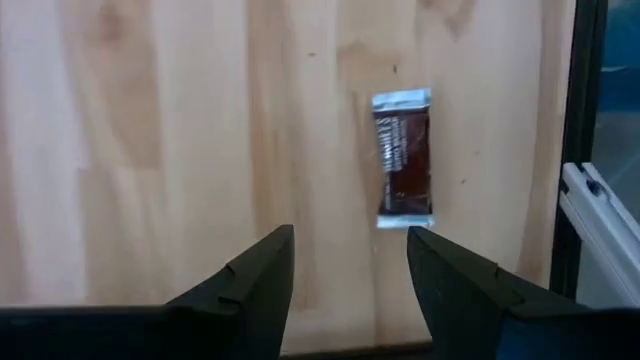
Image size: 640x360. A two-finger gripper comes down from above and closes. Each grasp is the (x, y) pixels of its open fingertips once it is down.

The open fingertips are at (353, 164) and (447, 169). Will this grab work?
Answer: Yes

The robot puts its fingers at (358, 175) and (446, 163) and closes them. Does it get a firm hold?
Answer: Yes

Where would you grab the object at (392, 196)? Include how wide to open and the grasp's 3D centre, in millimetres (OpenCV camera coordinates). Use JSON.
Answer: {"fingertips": [[361, 162], [441, 157]], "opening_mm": 47, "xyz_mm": [44, -13, 179]}

